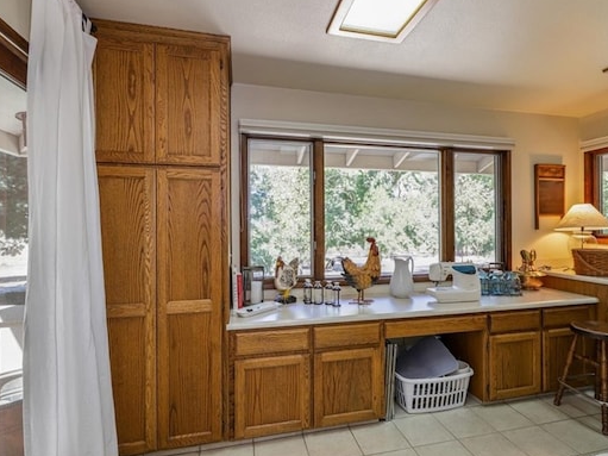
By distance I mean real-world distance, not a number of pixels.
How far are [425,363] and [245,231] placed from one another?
1725 millimetres

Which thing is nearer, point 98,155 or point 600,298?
point 98,155

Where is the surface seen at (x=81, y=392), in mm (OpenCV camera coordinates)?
(-1028, 763, 1740)

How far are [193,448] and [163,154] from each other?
175cm

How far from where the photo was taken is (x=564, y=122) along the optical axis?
11.0 feet

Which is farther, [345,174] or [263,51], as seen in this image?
[345,174]

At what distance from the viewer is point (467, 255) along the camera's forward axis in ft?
10.7

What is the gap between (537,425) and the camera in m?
2.28

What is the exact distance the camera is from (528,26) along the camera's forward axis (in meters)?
1.87

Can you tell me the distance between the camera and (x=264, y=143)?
2867 mm

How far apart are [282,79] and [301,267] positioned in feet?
4.89

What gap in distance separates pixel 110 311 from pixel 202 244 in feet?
1.97

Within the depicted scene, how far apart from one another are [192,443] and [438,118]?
3.09 metres

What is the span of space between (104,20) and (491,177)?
3306mm

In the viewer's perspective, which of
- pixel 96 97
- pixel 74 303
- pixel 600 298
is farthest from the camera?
pixel 600 298

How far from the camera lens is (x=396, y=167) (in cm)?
312

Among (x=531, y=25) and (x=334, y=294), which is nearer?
(x=531, y=25)

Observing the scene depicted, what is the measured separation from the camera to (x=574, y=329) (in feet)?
7.90

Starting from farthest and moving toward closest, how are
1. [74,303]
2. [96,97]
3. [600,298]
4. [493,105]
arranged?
[493,105] > [600,298] > [96,97] > [74,303]

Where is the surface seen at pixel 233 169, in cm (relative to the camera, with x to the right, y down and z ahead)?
(-53, -45, 275)

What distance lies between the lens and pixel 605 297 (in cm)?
258

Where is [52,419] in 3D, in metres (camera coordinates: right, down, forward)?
(-1.05, 0.81, 1.59)

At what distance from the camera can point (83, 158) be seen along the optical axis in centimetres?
179
